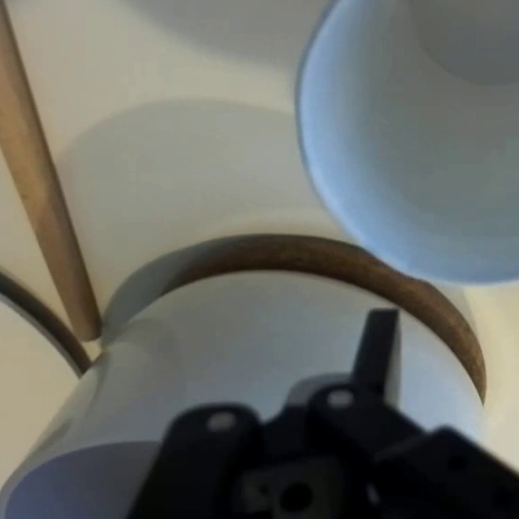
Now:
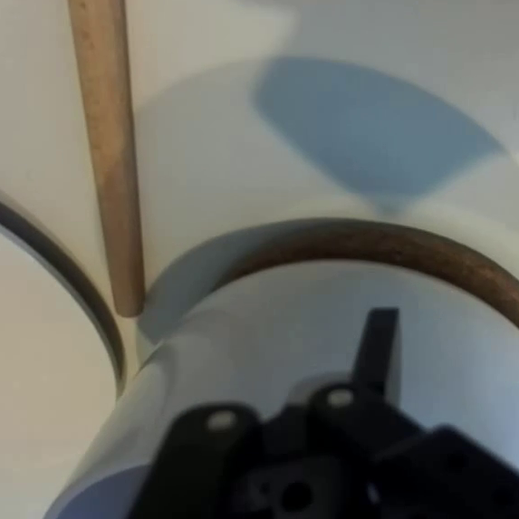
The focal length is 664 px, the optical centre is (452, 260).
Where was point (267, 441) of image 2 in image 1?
on the gripper
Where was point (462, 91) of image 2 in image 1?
hidden
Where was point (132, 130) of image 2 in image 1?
[56, 179]
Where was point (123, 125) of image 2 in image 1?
[44, 175]
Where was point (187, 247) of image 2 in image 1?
[125, 275]
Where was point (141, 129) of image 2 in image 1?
[63, 176]
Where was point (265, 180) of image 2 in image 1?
[175, 209]
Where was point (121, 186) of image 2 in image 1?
[55, 227]
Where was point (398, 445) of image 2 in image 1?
on the gripper
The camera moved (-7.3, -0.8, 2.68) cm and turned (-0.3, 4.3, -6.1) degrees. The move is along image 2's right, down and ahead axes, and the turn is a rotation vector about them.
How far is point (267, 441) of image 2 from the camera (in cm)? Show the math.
In image 1: it moves with the camera, so can't triangulate
Estimated depth ~ 11.1 cm
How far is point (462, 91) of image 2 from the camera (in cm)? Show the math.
In image 1: hidden, so can't triangulate
Estimated depth ~ 24.7 cm
